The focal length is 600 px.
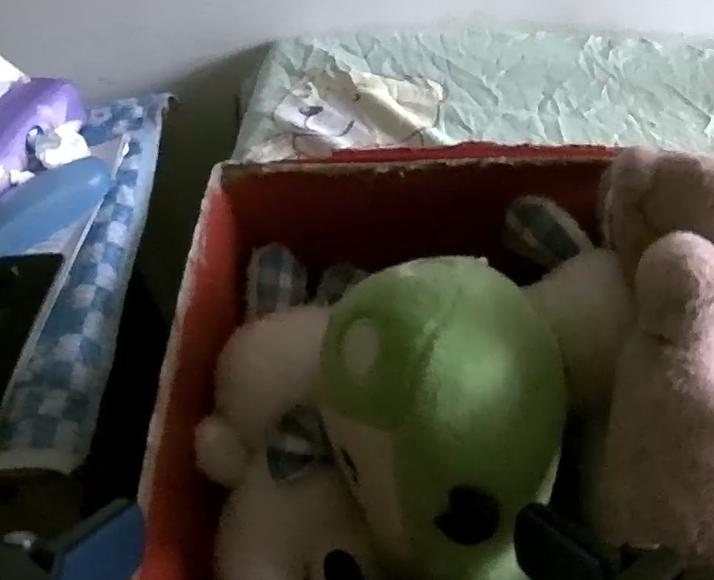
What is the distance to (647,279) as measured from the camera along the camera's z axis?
14.5 cm

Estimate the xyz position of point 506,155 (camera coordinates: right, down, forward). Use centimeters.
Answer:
(6.1, -5.6, 23.6)

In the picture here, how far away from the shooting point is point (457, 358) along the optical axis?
0.146 m

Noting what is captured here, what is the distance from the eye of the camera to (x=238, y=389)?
0.199 m

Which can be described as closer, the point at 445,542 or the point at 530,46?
the point at 445,542

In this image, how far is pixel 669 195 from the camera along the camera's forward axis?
0.171 meters

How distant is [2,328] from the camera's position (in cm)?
37.5

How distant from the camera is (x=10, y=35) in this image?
57.3 centimetres

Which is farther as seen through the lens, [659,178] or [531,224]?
[531,224]

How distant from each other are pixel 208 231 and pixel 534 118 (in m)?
0.348

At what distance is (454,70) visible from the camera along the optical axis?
0.533 meters

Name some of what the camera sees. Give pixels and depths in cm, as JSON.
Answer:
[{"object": "cluttered side table", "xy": [61, 343], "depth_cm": 36.7}, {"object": "white plush", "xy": [269, 472], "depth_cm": 19.2}]

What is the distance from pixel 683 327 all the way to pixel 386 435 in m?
0.081

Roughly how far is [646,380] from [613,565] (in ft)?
0.198

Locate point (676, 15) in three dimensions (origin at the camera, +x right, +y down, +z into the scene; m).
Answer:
(0.360, -0.321, 0.553)

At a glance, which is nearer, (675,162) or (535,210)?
(675,162)

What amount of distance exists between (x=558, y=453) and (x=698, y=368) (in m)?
0.049

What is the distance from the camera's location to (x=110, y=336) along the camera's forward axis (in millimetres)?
387
